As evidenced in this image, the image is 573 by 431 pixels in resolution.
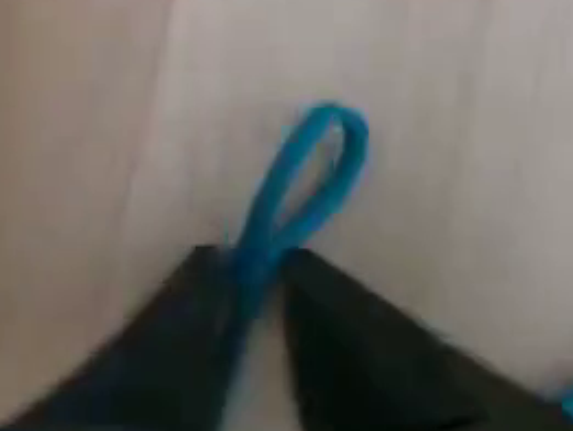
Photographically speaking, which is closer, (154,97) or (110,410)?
(110,410)

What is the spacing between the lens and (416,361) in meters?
0.074

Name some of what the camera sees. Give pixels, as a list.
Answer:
- blue rubber band (319, 170)

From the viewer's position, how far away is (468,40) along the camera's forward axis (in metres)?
0.087

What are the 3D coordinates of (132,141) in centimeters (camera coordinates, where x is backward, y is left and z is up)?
(-9.0, 2.0, 0.9)

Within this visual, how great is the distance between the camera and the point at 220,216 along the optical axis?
8.8 centimetres

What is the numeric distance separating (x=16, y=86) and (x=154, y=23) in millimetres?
20

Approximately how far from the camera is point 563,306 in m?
0.088

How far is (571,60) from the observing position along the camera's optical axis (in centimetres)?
8.7

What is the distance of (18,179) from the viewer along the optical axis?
0.293ft

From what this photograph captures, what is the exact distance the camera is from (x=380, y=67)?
0.286 feet

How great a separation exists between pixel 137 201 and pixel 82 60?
0.020 m

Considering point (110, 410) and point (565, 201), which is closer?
point (110, 410)

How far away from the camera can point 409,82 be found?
0.285 ft

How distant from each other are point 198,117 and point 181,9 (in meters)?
0.014

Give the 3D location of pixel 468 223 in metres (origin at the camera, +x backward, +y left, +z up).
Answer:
(-0.087, -0.021, -0.001)

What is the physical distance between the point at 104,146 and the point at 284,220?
0.025m
